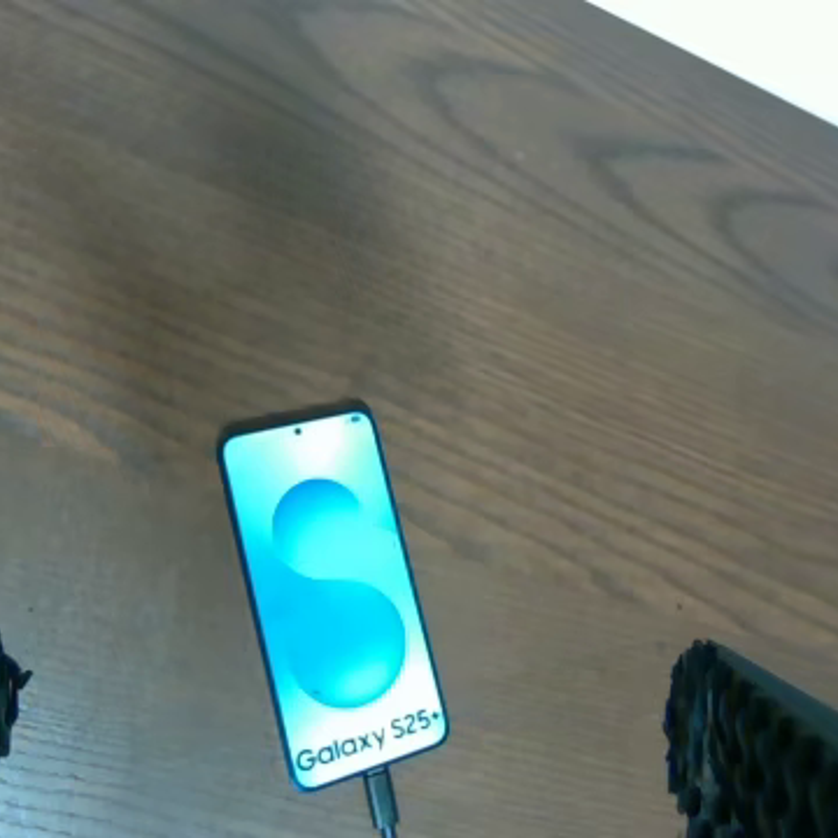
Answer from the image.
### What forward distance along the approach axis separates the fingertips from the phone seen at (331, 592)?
~19.7 cm.

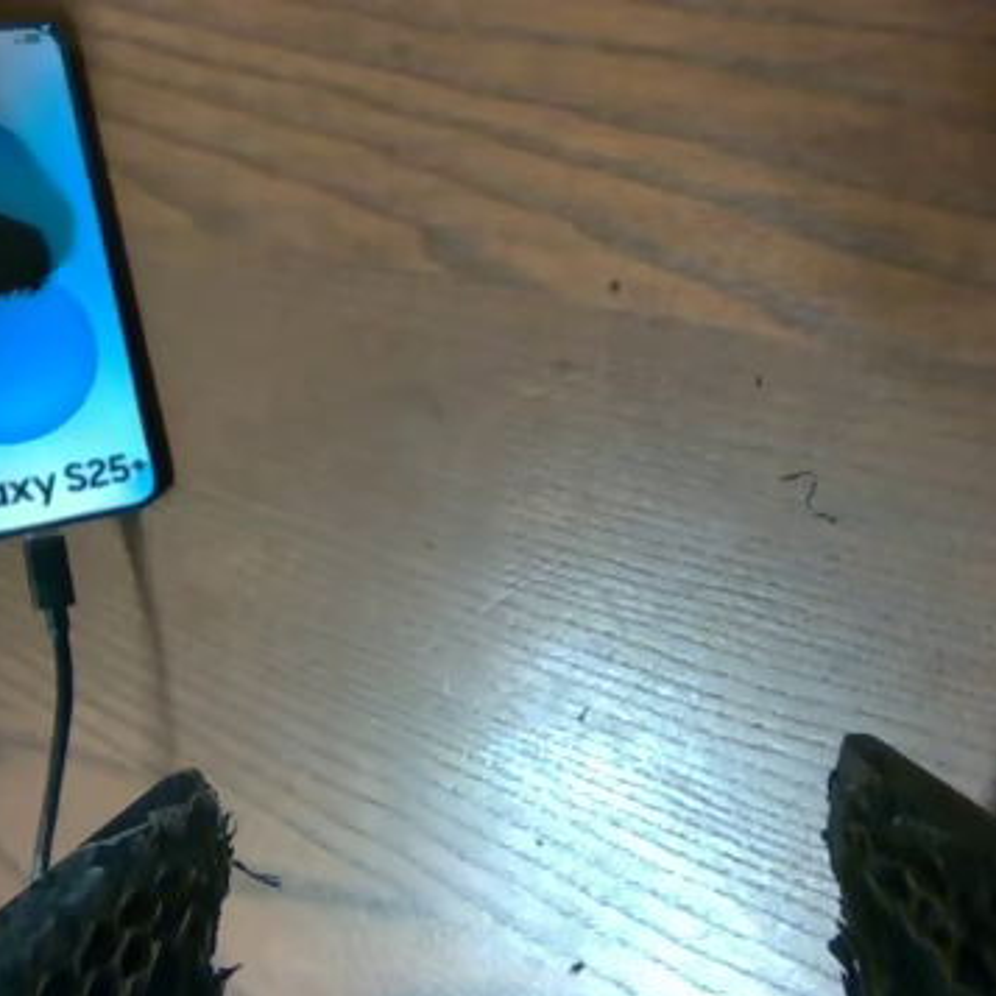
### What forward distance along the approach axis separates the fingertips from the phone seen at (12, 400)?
~19.4 cm.

